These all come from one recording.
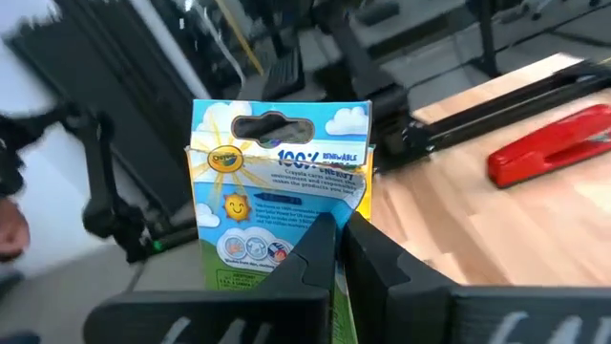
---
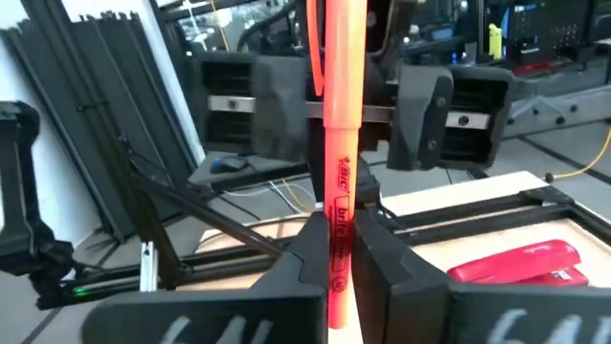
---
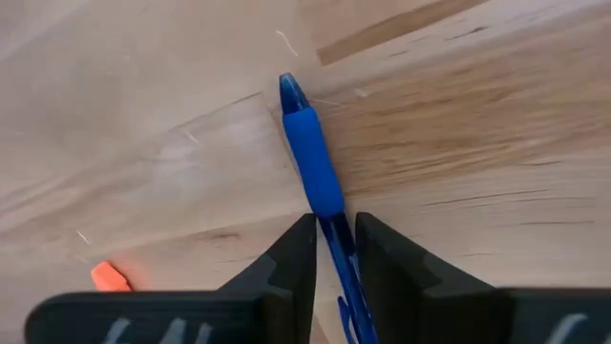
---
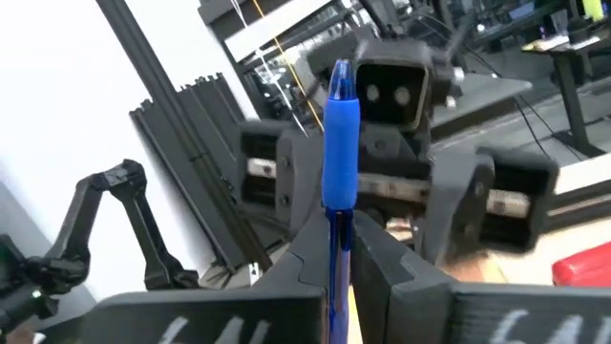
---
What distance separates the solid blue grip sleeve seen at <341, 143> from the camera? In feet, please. Approximately 0.3 feet
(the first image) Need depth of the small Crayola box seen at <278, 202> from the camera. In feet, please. Approximately 0.4 feet
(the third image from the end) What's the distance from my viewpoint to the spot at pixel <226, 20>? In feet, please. Approximately 10.6 feet
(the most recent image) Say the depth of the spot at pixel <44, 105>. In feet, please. Approximately 7.8 feet
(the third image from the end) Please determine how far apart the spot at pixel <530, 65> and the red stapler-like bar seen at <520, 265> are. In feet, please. Approximately 6.4 feet
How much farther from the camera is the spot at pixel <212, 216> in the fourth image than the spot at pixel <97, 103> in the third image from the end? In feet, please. 8.3 feet
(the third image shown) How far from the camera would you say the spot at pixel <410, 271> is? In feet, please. Approximately 0.2 feet
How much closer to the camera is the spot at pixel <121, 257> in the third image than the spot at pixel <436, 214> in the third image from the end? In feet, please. 1.5 feet
